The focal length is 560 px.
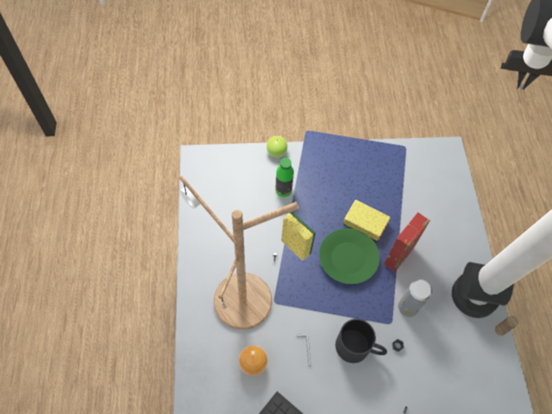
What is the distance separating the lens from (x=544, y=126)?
8.324ft

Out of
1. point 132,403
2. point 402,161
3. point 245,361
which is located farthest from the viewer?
point 132,403

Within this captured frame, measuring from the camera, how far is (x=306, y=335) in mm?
1399

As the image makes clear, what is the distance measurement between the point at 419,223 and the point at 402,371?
1.181 feet

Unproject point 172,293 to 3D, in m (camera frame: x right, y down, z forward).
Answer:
(-0.386, 0.324, 2.112)

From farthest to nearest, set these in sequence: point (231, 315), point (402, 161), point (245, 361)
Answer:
1. point (402, 161)
2. point (231, 315)
3. point (245, 361)

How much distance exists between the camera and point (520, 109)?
2578mm

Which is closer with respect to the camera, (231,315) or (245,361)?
(245,361)

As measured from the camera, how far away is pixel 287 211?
3.444ft

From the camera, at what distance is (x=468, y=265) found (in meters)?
1.391

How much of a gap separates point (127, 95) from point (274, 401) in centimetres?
170.5

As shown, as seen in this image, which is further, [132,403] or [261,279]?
[132,403]

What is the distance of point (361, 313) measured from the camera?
1.434 metres

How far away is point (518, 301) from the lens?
2.137 metres

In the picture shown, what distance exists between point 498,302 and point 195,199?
0.763 metres

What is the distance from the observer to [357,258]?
150.2cm

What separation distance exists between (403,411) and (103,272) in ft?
4.209

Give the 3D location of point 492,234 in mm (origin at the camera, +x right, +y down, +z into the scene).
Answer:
(872, 109, 2270)

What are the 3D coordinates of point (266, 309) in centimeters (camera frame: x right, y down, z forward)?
(-2.5, 25.7, 141.8)

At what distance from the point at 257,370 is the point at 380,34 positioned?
6.548 ft

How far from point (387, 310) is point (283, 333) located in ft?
0.899

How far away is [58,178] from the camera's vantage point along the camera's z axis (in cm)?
233.6
